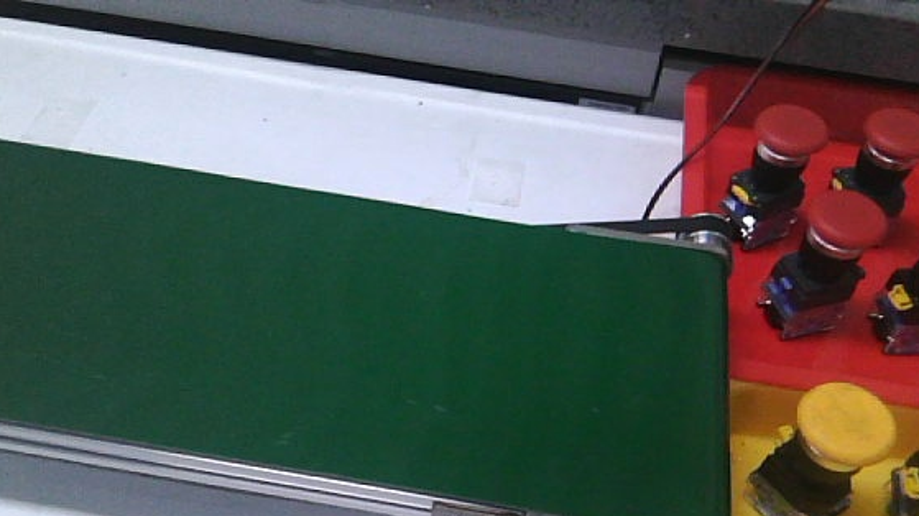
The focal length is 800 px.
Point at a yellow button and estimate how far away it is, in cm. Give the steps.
Pixel: (847, 426)
Opposite edges: (799, 426), (895, 426)
Apparent size = 895 − 799 = 96 px
Actual size ≈ 3.6 cm
Depth = focal length × actual size / apparent size = 800 × 3.6 / 96 = 30.0 cm
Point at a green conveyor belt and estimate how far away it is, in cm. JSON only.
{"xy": [393, 345], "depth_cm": 33.8}
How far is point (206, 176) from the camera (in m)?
0.390
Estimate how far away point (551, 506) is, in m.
0.297
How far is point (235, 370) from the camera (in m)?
0.327
